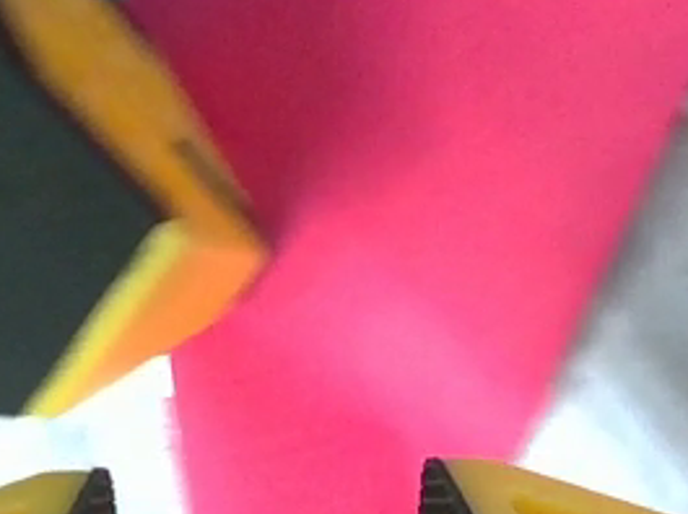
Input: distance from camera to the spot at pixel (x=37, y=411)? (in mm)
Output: 135
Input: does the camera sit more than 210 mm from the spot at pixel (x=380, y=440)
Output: no
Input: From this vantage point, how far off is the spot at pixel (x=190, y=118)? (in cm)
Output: 16.5
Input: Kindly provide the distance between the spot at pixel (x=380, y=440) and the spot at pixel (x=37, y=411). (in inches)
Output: 2.1
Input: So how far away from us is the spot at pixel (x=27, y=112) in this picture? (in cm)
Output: 10.8
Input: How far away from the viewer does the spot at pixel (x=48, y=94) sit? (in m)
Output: 0.109
